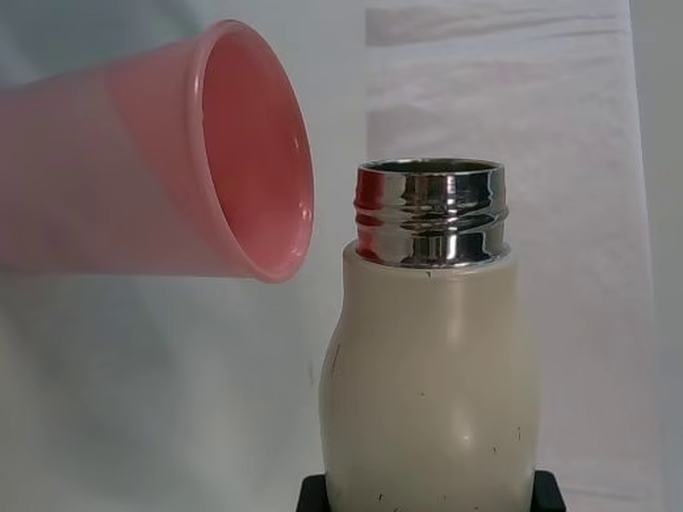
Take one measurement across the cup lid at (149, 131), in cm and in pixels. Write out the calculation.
Physical span ≈ 5.6 cm
Edge pixels: (149, 53), (149, 273)
Span in pixels = 273 − 53 = 220 px
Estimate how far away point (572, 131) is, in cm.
58.3
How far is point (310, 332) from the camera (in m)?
0.39
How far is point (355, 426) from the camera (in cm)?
13.8
